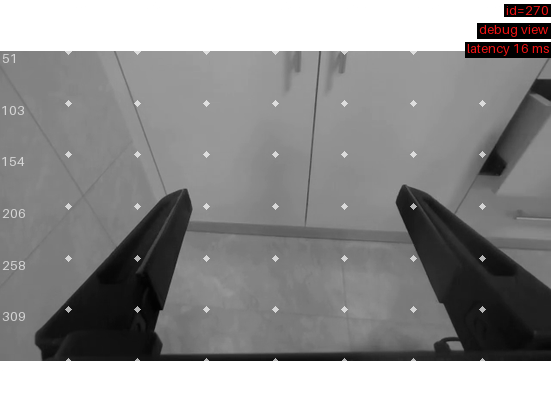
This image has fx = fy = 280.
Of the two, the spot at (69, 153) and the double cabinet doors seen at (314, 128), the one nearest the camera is the spot at (69, 153).
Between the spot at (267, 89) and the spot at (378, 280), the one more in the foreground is the spot at (267, 89).
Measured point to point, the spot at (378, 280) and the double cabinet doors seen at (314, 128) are 52.6 cm apart.
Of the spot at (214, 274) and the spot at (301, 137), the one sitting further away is the spot at (214, 274).
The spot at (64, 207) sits 49.0 cm from the camera.
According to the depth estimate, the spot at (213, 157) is 72.1 cm from the camera.
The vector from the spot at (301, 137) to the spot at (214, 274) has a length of 51.3 cm.
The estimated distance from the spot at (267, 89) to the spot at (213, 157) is 22.7 cm.
